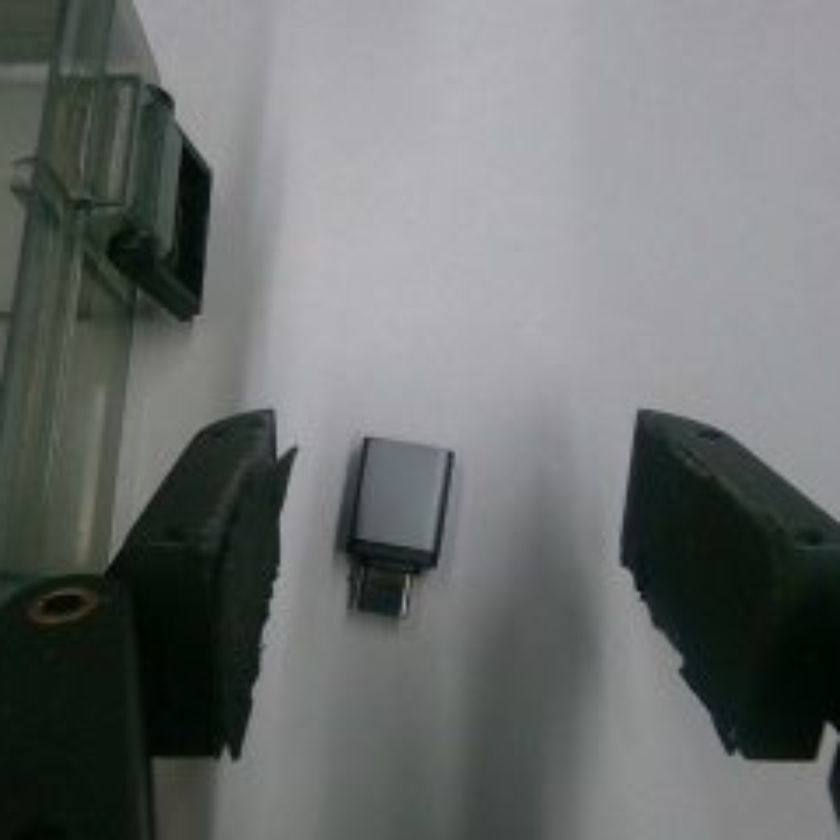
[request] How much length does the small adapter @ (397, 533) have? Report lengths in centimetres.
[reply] It's 2.6 cm long.
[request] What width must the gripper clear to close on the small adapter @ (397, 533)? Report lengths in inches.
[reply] Approximately 0.5 in.
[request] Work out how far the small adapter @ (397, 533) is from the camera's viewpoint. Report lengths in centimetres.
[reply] 11.5 cm, roughly.
